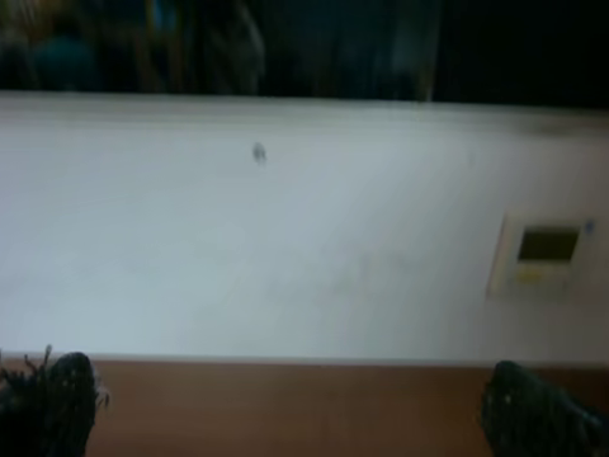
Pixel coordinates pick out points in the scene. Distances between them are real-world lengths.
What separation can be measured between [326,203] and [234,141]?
0.147m

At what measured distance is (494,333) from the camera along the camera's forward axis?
65.2 centimetres

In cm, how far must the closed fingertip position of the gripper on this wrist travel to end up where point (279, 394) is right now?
54.0

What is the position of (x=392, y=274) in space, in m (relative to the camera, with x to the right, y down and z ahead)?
(0.129, 0.068, 0.606)

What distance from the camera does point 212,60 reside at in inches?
20.55

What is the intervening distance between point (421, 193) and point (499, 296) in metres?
0.210

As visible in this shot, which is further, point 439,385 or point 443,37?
point 439,385

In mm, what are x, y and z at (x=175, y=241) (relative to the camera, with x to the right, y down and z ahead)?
(-180, 19, 572)

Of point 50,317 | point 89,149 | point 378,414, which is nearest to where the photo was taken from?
point 89,149

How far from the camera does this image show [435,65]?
53.8 centimetres

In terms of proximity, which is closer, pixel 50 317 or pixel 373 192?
pixel 373 192

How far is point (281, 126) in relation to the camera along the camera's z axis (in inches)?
20.39

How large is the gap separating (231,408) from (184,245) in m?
0.234

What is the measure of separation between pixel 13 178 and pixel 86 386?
561mm

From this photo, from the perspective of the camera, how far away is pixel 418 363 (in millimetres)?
669

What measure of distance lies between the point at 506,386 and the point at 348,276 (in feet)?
1.698

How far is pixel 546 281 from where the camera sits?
60.9 cm

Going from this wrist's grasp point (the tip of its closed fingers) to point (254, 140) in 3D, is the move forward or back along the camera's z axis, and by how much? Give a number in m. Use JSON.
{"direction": "forward", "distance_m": 0.427}

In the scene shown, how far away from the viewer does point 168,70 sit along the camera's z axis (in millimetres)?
524

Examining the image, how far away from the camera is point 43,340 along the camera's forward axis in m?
0.627

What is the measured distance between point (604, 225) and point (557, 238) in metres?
0.068

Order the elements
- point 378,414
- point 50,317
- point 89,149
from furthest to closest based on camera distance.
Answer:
point 50,317
point 378,414
point 89,149

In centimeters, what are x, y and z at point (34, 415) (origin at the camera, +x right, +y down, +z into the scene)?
(-4.9, 3.4, 7.3)

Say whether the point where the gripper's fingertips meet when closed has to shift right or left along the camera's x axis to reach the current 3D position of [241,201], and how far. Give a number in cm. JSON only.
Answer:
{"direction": "left", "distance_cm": 8.2}

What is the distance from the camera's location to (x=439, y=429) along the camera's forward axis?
0.551m

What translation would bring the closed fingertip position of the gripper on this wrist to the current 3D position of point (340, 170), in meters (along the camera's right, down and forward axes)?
(0.050, -0.110, 0.448)
